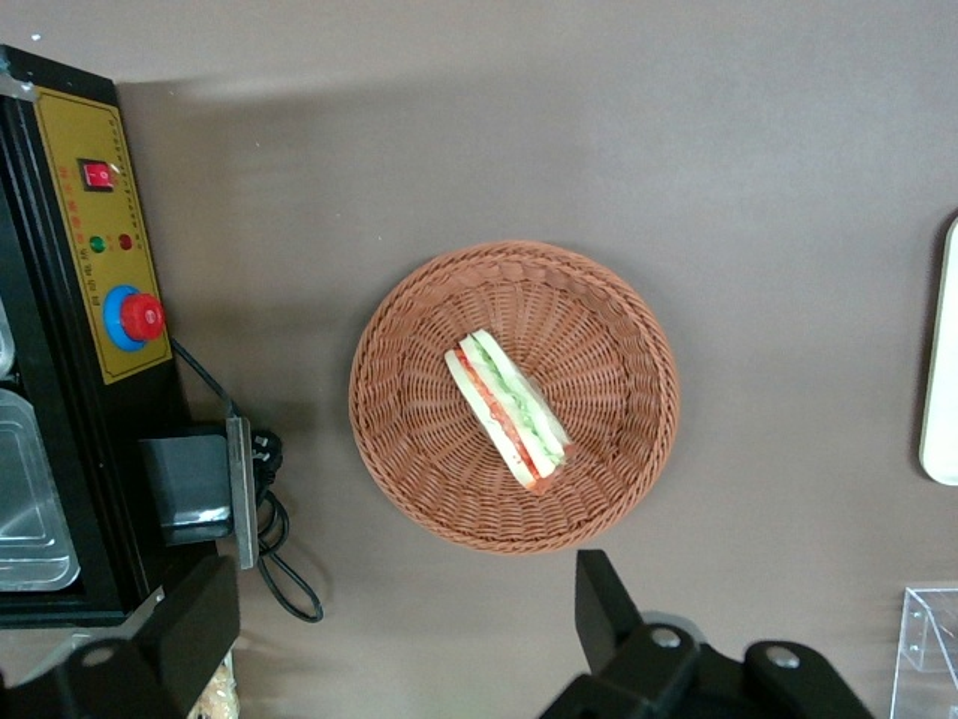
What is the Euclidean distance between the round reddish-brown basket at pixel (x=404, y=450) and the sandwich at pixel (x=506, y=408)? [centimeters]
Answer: ~13.6 cm
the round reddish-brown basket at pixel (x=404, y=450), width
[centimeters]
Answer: About 29.2 cm.
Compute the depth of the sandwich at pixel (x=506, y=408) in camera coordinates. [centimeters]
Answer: 48.0 cm, roughly.
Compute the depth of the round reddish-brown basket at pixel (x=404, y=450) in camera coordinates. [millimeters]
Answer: Roughly 565 mm from the viewpoint.
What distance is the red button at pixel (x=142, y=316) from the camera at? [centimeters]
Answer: The depth is 51.5 cm.
